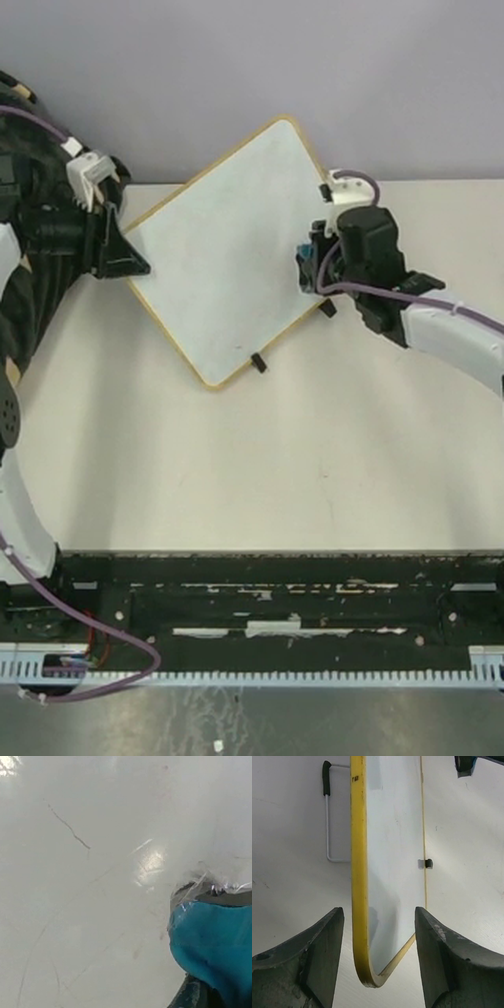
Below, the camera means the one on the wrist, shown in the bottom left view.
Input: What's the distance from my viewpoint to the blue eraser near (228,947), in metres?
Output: The depth is 0.120m.
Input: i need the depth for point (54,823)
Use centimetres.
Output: 18.7cm.
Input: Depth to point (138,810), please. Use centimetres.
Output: Estimated at 18.0cm.
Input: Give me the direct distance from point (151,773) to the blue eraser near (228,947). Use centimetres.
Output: Somewhere around 7.9cm.
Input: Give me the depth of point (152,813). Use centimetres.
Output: It's 18.0cm away.
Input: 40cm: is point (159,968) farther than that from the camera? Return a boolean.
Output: False
